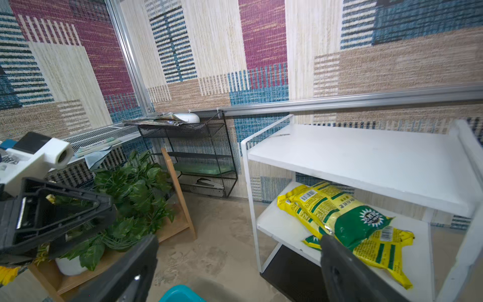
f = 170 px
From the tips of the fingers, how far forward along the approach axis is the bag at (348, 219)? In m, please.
0.163 m
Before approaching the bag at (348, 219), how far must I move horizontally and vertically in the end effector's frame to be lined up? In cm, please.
right by 19.9 cm and down by 15.8 cm
